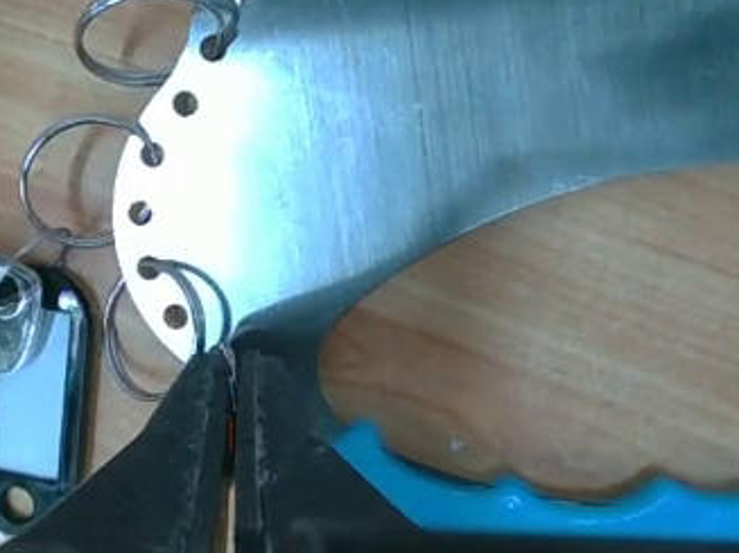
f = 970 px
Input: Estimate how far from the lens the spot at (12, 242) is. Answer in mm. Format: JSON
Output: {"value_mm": 159}
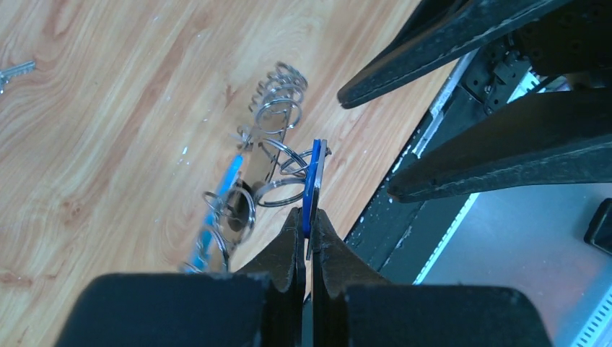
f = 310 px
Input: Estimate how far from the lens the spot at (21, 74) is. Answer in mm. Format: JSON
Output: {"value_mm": 279}
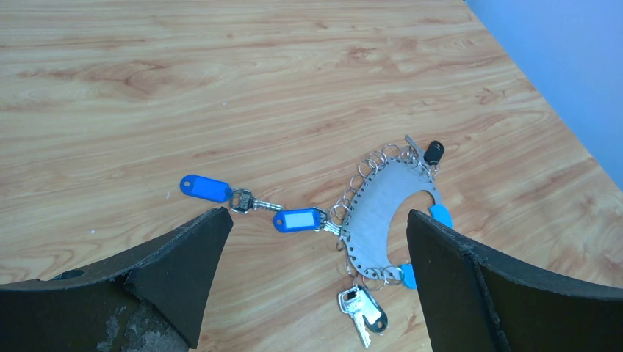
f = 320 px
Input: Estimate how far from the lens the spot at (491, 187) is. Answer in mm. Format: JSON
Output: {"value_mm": 443}
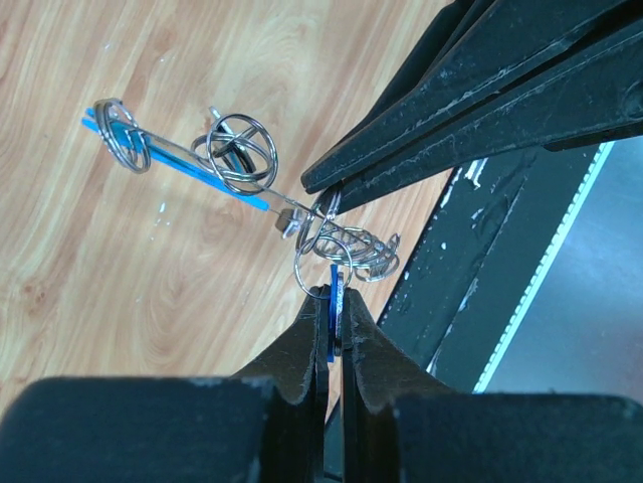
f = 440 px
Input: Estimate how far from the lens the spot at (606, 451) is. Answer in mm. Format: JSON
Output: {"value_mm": 29}
